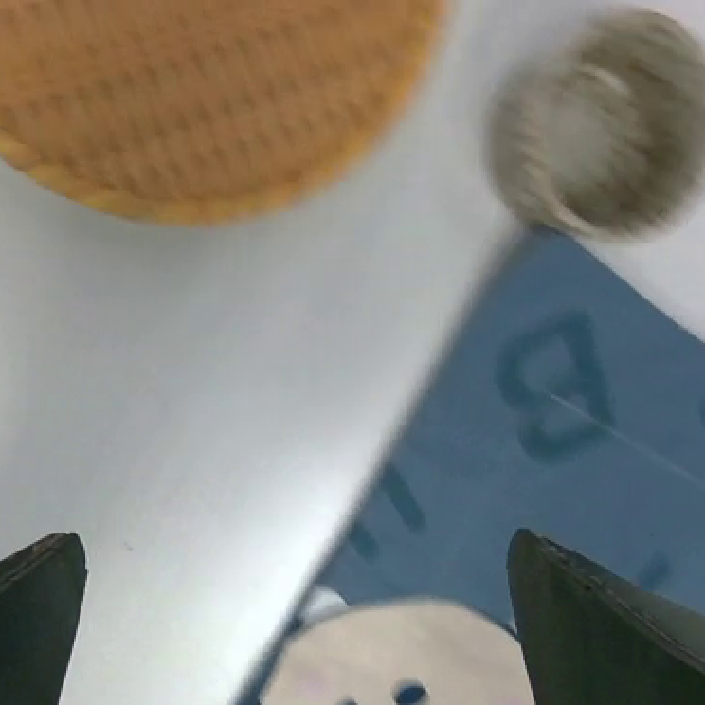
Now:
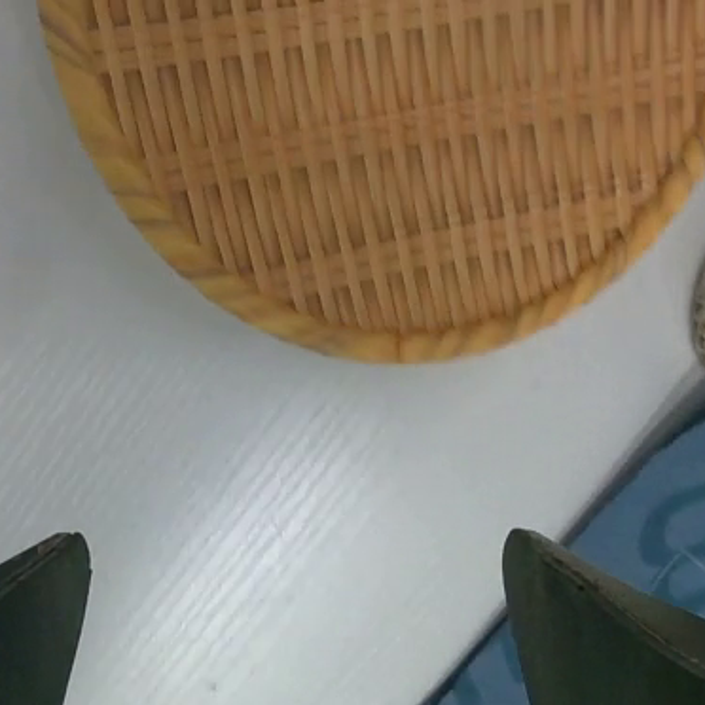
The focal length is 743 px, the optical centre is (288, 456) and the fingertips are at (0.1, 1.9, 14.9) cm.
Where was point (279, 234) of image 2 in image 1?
[91, 132]
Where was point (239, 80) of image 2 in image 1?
[41, 21]
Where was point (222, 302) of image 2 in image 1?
[50, 186]
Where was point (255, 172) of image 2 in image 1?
[63, 88]
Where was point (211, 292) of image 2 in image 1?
[40, 179]
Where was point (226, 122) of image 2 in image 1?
[35, 53]
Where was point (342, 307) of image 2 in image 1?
[152, 184]
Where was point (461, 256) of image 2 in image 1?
[248, 134]
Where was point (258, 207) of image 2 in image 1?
[70, 114]
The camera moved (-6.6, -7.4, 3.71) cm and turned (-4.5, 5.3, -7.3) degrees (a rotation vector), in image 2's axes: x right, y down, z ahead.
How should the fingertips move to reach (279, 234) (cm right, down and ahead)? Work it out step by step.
In image 1: (91, 132)
Lens distortion: small
Corrected for the turn = (91, 132) rotated by (4.5, -5.3, 7.3) degrees = (56, 21)
Disparity in x = 56 - 279 = -223 px
Pixels from centre = 56 - 288 = -232 px
Depth = (focal length × move right - pixels from centre × move ahead) / disparity = (743 × (-6.6) - (-232) × 3.71) / (-223) = (-4903.8 - (-860.72)) / (-223) = -4043.08 / (-223) = 18.1 cm
Right of the camera = (x - centre x) × depth / focal length = (279 - 288) × 18.1 / 743 = -0.2 cm
Down from the camera = (y - centre y) × depth / focal length = (234 - 456) × 18.1 / 743 = -5.4 cm
Offset = (right, down, depth) - fingertips = (-0.2, -5.4, 18.1) - (0.1, 1.9, 14.9) = (-0.3, -7.3, 3.2) cm
Would closing now pinch that exact spot? no
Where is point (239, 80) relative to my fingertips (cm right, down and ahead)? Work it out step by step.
In image 1: (41, 21)
Lens distortion: small
Corrected for the turn = (41, 21) rotated by (4.5, -5.3, 7.3) degrees = (14, -114)
Disparity in x = 14 - 239 = -225 px
Pixels from centre = 14 - 288 = -274 px
Depth = (focal length × move right - pixels from centre × move ahead) / disparity = (743 × (-6.6) - (-274) × 3.71) / (-225) = (-4903.8 - (-1016.54)) / (-225) = -3887.26 / (-225) = 17.3 cm
Right of the camera = (x - centre x) × depth / focal length = (239 - 288) × 17.3 / 743 = -1.1 cm
Down from the camera = (y - centre y) × depth / focal length = (80 - 456) × 17.3 / 743 = -8.8 cm
Offset = (right, down, depth) - fingertips = (-1.1, -8.8, 17.3) - (0.1, 1.9, 14.9) = (-1.2, -10.7, 2.4) cm
Would closing now pinch that exact spot? no
